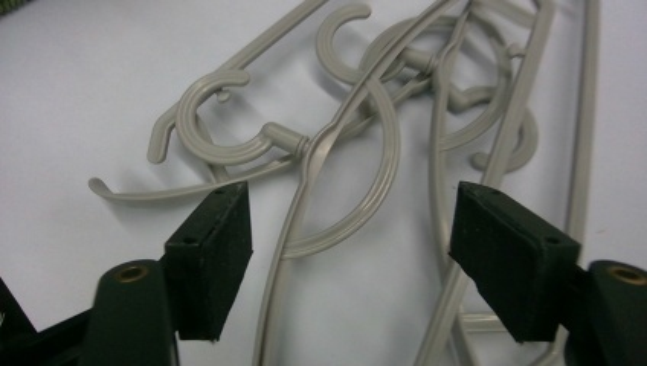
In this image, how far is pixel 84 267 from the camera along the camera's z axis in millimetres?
192

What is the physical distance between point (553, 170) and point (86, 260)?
0.30 metres

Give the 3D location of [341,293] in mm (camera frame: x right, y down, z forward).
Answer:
(10, 64, 191)

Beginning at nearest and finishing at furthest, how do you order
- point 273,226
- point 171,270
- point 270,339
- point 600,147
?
point 171,270, point 270,339, point 273,226, point 600,147

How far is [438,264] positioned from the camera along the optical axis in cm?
19.8

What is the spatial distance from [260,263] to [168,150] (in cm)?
9.7

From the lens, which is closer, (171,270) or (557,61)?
(171,270)

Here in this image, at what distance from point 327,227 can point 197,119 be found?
106mm

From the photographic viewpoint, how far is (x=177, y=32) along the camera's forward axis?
0.25 metres

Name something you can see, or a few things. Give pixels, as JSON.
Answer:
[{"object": "hanger bar", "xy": [305, 189]}]

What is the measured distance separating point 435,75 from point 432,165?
67 millimetres

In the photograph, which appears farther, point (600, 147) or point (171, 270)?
point (600, 147)

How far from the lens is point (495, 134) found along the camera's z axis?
0.23m

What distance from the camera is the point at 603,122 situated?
23.6 centimetres

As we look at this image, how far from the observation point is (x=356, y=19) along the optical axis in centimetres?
23.8

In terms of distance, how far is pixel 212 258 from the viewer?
72mm

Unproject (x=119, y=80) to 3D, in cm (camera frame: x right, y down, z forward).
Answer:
(-14.5, -7.3, 23.5)

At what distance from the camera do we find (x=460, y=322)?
18.7 cm
